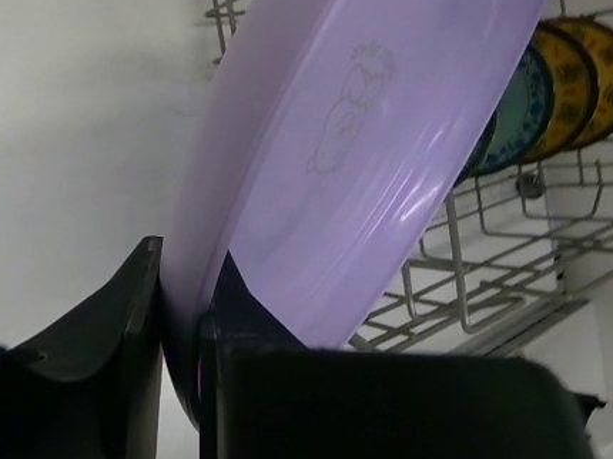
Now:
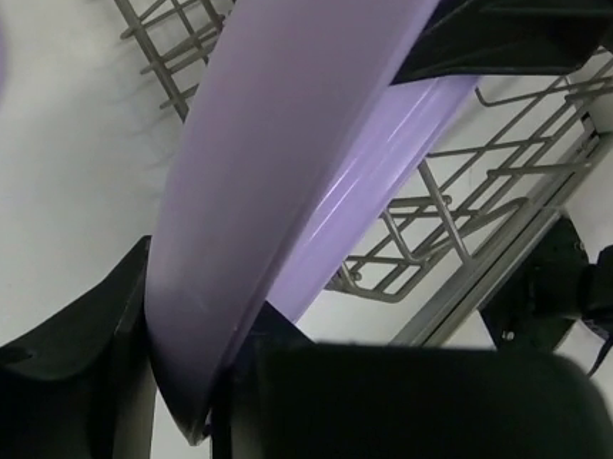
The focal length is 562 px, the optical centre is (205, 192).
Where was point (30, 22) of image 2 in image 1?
[139, 15]
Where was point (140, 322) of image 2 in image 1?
on the gripper
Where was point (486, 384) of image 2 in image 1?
on the gripper
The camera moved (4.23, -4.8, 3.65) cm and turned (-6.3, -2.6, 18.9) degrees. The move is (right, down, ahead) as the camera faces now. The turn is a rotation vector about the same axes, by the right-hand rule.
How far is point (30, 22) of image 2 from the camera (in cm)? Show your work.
Match in image 1: (139, 15)
Lens distortion: small
Corrected for the turn = (139, 15) rotated by (6.3, 2.6, -18.9) degrees = (96, -25)
Parallax in x = 96 - 30 = 66 px
Pixels from centre = 96 - 205 = -109 px
Depth = (focal length * move right - pixels from centre * move ahead) / parallax = (562 * 4.23 - (-109) * 3.65) / 66 = (2377.26 - (-397.85)) / 66 = 2775.11 / 66 = 42.0 cm
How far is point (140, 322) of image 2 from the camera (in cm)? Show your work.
Match in image 1: it moves with the camera, so can't triangulate
Depth by eye ≈ 10.0 cm
